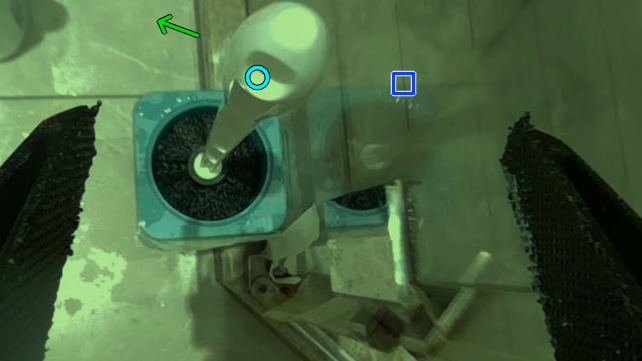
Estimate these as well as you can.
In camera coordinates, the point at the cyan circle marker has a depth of one hundred fifty-four millimetres.
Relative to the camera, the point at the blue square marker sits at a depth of six hundred twenty-four millimetres.
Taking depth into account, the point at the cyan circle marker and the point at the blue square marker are four hundred eighty-five millimetres apart.
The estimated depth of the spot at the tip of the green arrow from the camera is five hundred eighty-nine millimetres.
